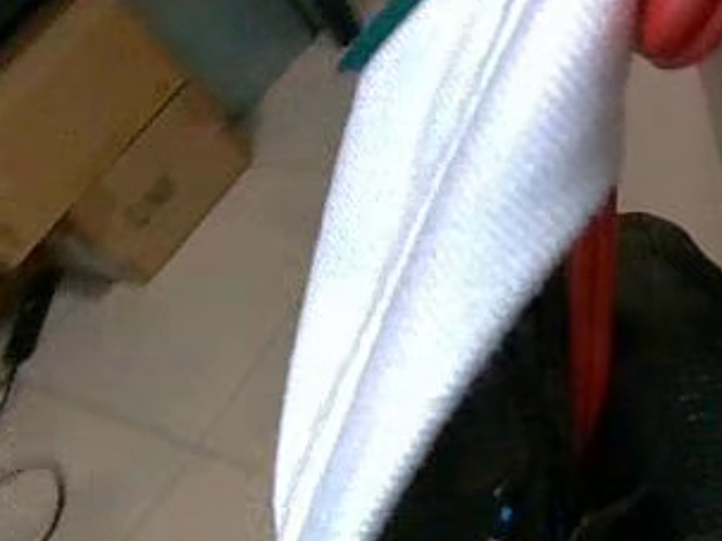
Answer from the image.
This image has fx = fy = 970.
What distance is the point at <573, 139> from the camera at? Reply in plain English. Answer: Seen from the camera, the point at <573, 139> lies at a depth of 5.8 centimeters.
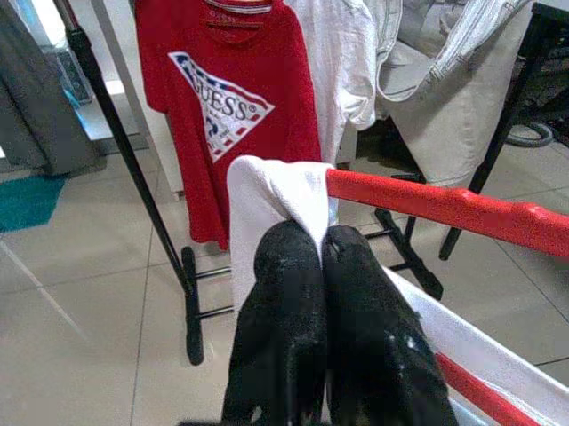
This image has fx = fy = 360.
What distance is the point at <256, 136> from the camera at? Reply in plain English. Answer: Seen from the camera, the point at <256, 136> lies at a depth of 65.3 centimeters.
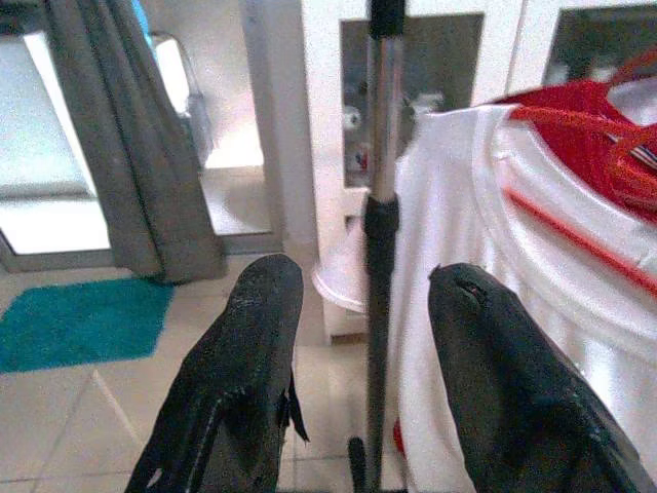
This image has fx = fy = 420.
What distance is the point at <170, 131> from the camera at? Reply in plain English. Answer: Seen from the camera, the point at <170, 131> lies at a depth of 96.2 centimeters.
